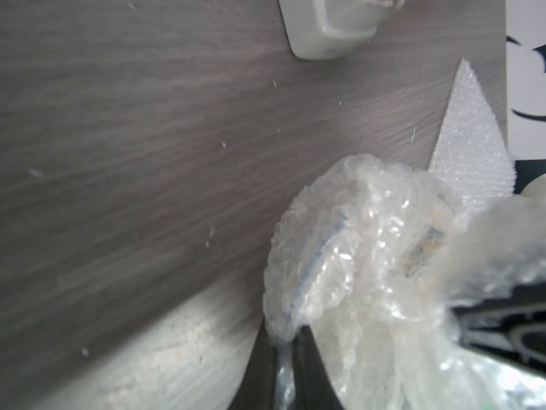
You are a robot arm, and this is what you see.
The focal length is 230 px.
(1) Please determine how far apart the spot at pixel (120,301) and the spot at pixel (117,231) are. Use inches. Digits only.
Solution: 1.0
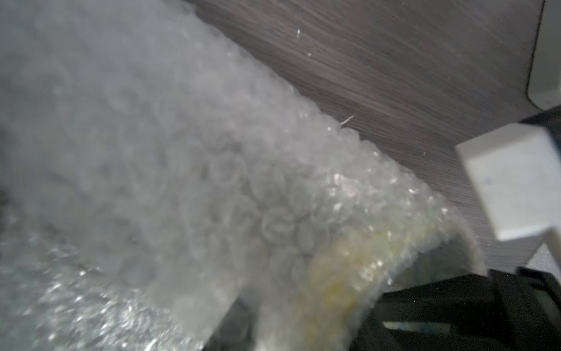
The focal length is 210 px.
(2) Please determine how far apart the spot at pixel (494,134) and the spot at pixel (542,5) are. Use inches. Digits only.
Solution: 11.4
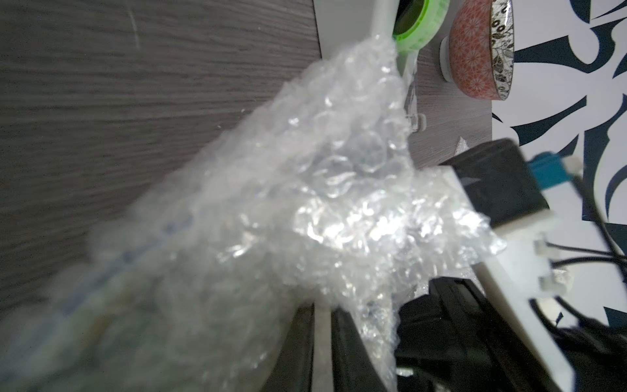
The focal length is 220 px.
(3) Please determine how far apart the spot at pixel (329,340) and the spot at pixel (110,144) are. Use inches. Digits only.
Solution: 3.8
